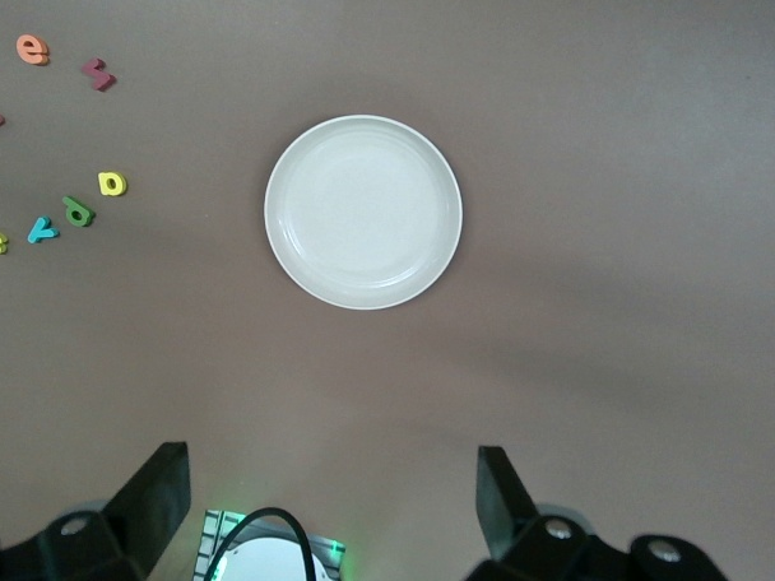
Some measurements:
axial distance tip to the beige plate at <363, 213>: 14.2 in
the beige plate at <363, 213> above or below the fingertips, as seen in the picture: above
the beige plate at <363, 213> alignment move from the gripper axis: right 0.3 in, then up 3.3 in
